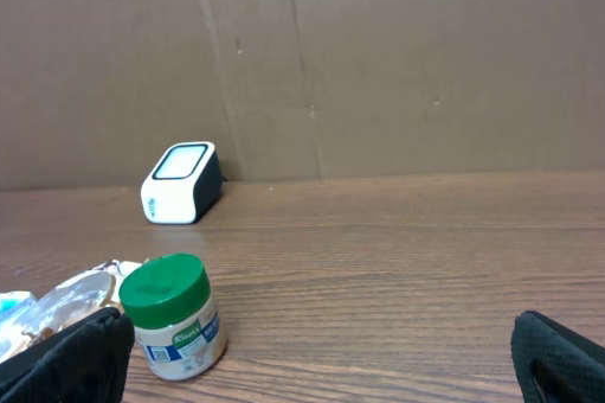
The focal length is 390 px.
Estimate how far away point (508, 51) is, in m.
0.524
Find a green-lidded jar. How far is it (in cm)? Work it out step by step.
Location: (165, 289)
Opposite edges: (154, 259), (192, 375)
Apparent size = √((192 − 154)² + (375 − 259)²) = 122 px
Real size ≈ 10.0 cm
Depth = focal length × real size ÷ apparent size = 390 × 10.0 ÷ 122 = 32.0 cm
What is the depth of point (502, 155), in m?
0.588
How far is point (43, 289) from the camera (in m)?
0.466
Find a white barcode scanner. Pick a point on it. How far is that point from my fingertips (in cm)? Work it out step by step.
Where the fingertips would meet: at (328, 329), depth ≈ 9.5 cm
White barcode scanner: at (181, 189), depth ≈ 55.6 cm
Ahead = object depth − fingertip depth = 55.6 − 9.5 = 46.1 cm
Right of the fingertips ≈ -21.4 cm
Down from the fingertips ≈ -3.3 cm
Straight-line distance = √(ahead² + right² + down²) = √(46.1² + (-21.4)² + (-3.3)²) = 50.9 cm
